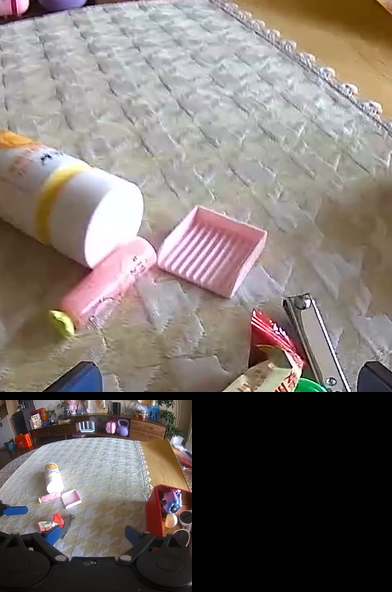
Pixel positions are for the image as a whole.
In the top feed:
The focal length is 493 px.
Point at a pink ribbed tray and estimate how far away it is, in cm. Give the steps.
Pixel: (213, 248)
Opposite edges: (170, 232), (252, 268)
Size in the image = sqrt((252 - 170)^2 + (268 - 232)^2) = 90 px
Real size: about 4.6 cm
Depth = focal length * real size / size in the image = 493 * 4.6 / 90 = 25.2 cm
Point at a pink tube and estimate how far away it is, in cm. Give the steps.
Pixel: (102, 294)
Opposite edges: (89, 271), (117, 300)
Size in the image = sqrt((117 - 89)^2 + (300 - 271)^2) = 40 px
Real size: about 1.8 cm
Depth = focal length * real size / size in the image = 493 * 1.8 / 40 = 22.2 cm
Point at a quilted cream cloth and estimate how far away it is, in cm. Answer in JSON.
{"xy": [170, 91], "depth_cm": 37.7}
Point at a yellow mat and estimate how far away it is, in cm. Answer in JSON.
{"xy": [367, 39], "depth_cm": 52.6}
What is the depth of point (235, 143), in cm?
32.9
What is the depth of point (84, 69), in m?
0.398
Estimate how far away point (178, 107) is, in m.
0.359
